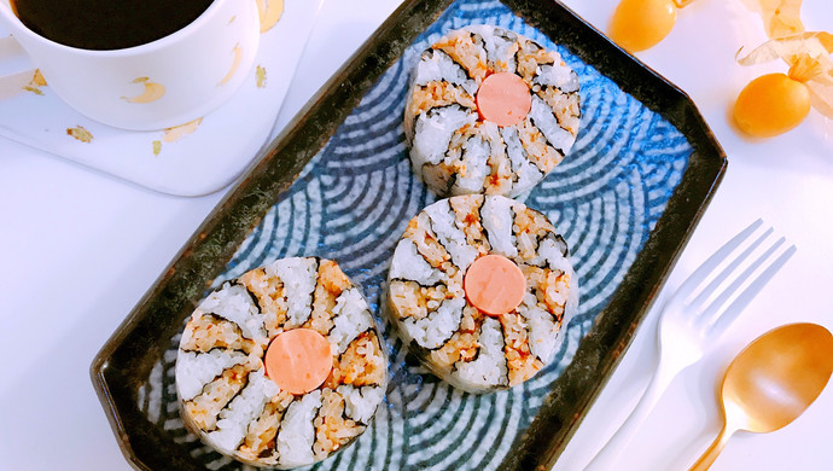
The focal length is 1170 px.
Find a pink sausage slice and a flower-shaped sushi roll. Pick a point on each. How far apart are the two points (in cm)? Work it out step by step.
Pink sausage slice: pixel (298, 360), depth ≈ 31.1 cm
Flower-shaped sushi roll: pixel (283, 364), depth ≈ 31.0 cm
Difference in the image plane ≈ 0.4 cm
Depth difference = 31.1 - 31.0 = 0.1 cm
Distance = √(difference in the image plane² + depth difference²) = √(0.4² + 0.1²) = 0.4 cm
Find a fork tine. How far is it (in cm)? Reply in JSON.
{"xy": [751, 286], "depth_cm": 35.1}
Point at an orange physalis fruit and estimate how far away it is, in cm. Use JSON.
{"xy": [772, 105], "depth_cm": 36.2}
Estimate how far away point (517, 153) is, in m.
0.341
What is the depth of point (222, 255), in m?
0.323
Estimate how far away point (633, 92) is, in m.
0.359
